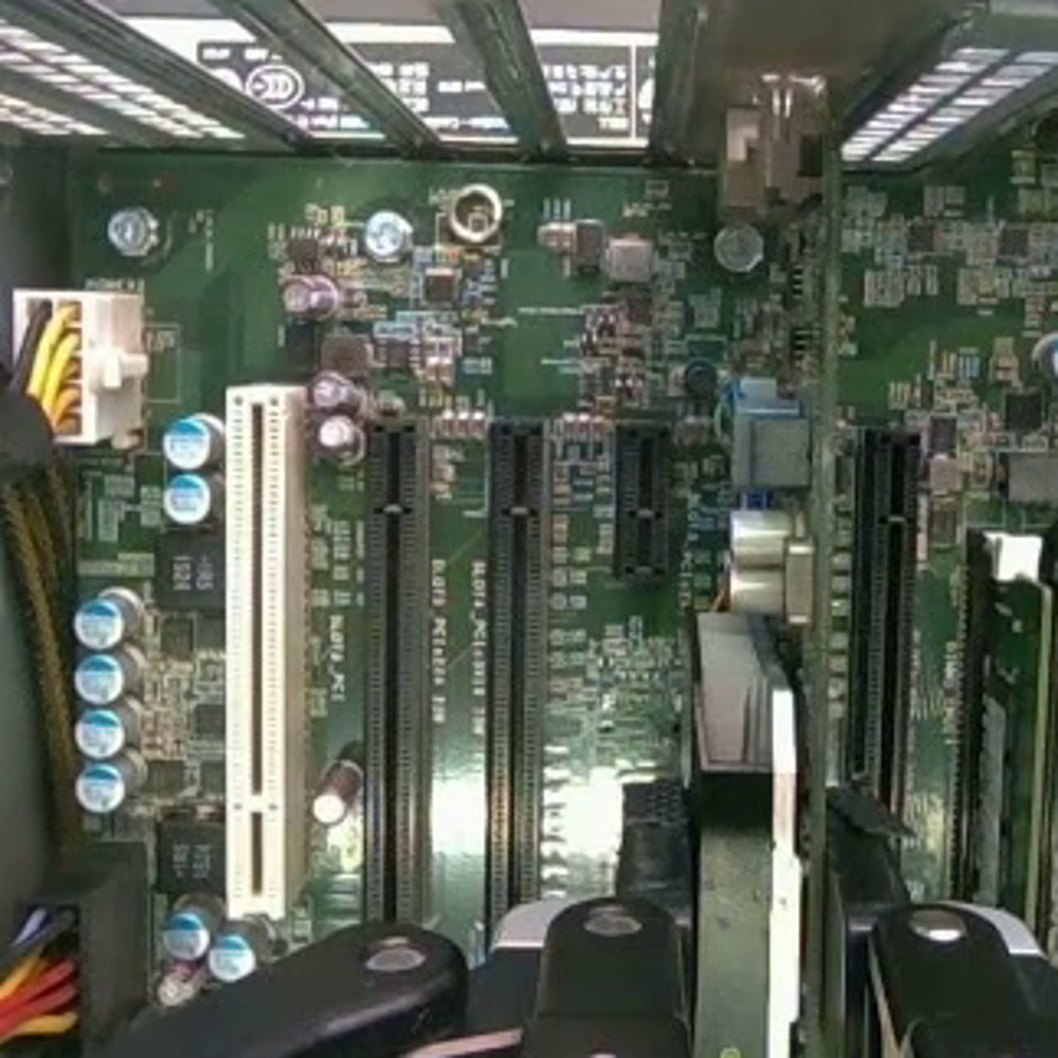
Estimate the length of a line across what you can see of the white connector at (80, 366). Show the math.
True span: about 2.2 cm
Opposite edges: (80, 293), (80, 443)
Span in the image = 443 - 293 = 150 px
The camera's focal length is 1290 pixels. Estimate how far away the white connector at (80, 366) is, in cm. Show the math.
Depth = focal length * true span / span in the image = 1290 * 2.2 / 150 = 18.9 cm
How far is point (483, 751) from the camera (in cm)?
21.9
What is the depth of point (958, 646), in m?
0.22
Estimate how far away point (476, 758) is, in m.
0.22
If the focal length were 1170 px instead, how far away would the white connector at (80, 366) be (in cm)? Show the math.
Depth = focal length * true span / span in the image = 1170 * 2.2 / 150 = 17.2 cm
